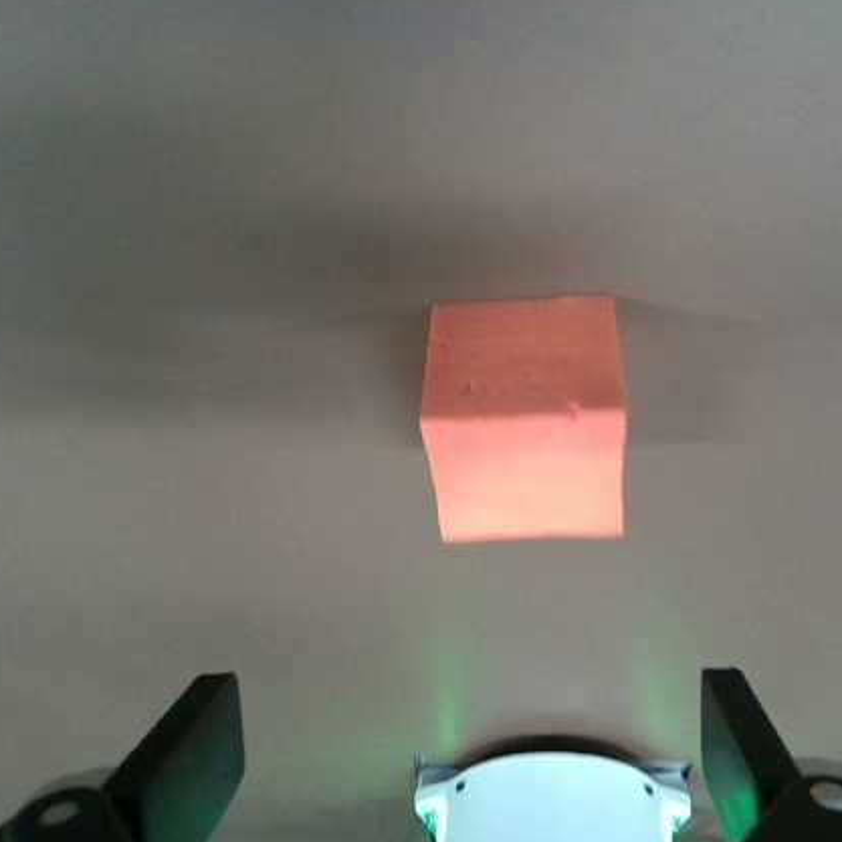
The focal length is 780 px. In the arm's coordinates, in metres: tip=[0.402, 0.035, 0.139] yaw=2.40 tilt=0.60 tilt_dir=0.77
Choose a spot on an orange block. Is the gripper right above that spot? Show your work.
Orange block: pixel (525, 394)
Where the gripper would land: (495, 384)
Offset right in the picture: about 0.009 m
Offset up in the picture: about -0.003 m
Picture right, in the arm's axes = (cos(yaw), sin(yaw)) = (cos(2.40), sin(2.40)) = (-0.737, 0.675)
Picture up, in the arm's axes = (-sin(yaw), cos(yaw)) = (-0.675, -0.737)
Move = offset right * picture right + offset up * picture up = 0.009 * (-0.737, 0.675) + (-0.003) * (-0.675, -0.737) = (-0.005, 0.008) m
Target = tip + move = (0.402, 0.035) + (-0.005, 0.008) = (0.397, 0.043) m
Distance to move = sqrt((-0.005)^2 + 0.008^2) = 0.009 m
Lined up (within 0.02 m)? 0.009 < 0.02, so yes
